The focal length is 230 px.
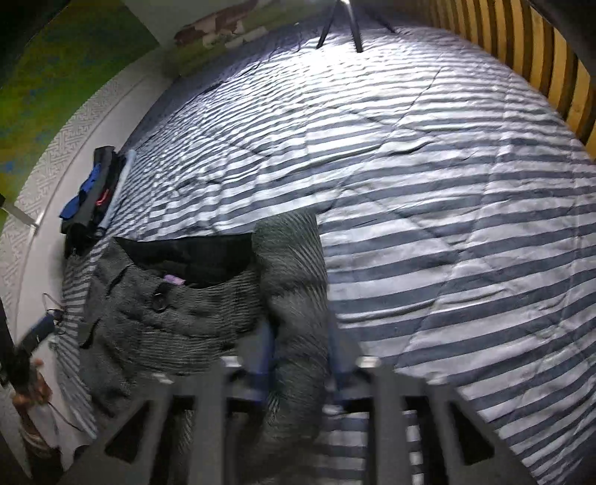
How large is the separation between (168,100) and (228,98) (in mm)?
660

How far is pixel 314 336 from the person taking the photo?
0.103m

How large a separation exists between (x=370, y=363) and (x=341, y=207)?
126 mm

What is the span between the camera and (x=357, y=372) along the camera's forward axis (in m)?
0.074

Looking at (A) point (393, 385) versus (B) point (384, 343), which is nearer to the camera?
(A) point (393, 385)

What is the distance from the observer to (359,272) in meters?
0.150

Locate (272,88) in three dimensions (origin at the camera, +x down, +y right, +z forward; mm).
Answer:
(-284, -49, 326)

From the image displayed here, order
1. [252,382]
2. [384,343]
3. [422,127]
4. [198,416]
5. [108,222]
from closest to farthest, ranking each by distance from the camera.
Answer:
[198,416], [252,382], [384,343], [422,127], [108,222]

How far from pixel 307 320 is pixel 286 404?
0.044 metres

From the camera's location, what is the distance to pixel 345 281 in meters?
0.151

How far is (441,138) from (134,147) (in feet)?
2.929

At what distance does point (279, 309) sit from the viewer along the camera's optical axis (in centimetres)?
11.2

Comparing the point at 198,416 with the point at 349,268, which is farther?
the point at 349,268

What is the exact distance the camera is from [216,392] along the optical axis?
62 millimetres

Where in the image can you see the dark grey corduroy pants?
[178,309]

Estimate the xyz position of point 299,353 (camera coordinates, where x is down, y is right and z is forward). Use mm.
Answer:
(46, -1, 101)

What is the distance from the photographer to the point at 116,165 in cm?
46.3

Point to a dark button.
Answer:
[160, 300]

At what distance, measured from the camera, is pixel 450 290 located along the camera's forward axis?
0.122m
